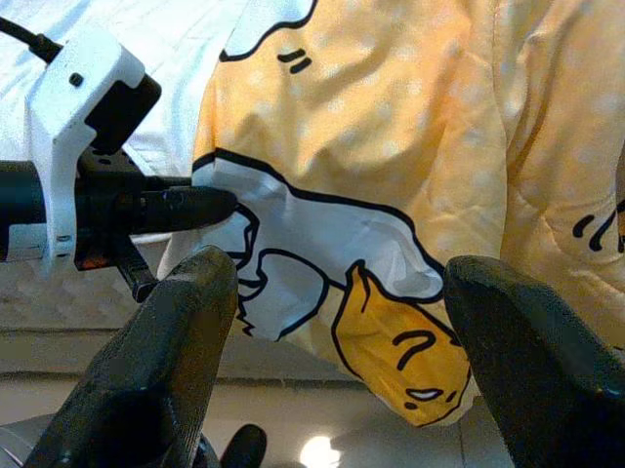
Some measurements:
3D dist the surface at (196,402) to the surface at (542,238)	242 mm
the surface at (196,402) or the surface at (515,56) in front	the surface at (196,402)
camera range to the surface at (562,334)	64 mm
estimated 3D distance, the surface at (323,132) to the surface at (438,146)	70 mm
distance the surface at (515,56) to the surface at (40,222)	240 mm
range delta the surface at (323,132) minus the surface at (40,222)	72 mm
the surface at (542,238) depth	246 mm
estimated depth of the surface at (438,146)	232 mm
